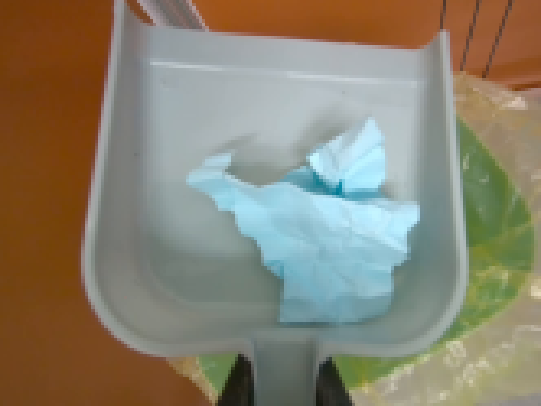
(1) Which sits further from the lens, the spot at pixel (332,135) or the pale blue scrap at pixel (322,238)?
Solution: spot at pixel (332,135)
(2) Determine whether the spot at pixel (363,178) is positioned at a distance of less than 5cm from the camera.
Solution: no
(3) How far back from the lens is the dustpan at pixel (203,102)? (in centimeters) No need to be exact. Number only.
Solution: 12
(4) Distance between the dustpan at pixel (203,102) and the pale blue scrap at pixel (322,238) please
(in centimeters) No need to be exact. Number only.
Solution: 8
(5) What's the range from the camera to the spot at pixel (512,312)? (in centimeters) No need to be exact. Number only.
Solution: 10
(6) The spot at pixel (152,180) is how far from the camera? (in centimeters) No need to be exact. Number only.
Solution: 11
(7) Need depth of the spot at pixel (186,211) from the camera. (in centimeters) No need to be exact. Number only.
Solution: 11
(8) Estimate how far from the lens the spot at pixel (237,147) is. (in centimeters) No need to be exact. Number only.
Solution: 12
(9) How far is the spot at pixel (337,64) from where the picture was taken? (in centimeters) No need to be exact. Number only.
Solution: 12
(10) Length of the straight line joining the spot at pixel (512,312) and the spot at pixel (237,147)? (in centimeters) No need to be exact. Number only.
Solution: 14
